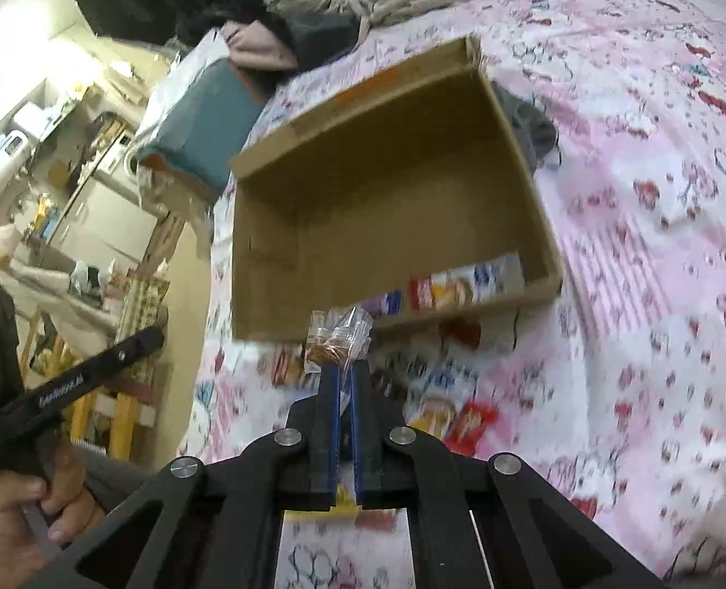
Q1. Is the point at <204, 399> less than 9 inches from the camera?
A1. no

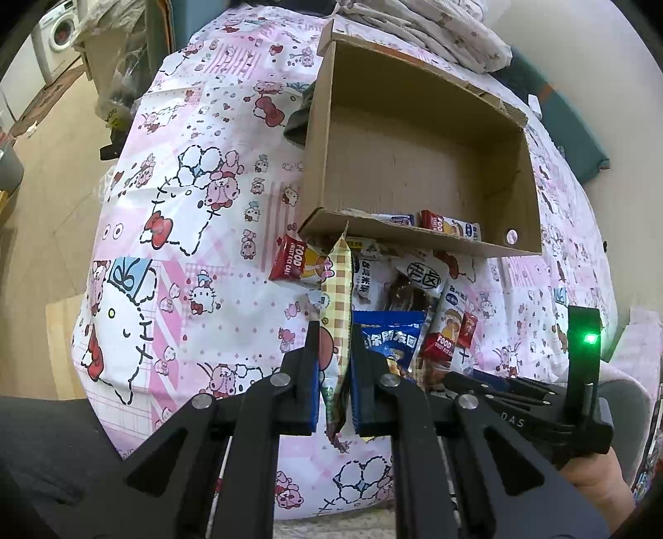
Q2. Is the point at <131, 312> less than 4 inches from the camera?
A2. no

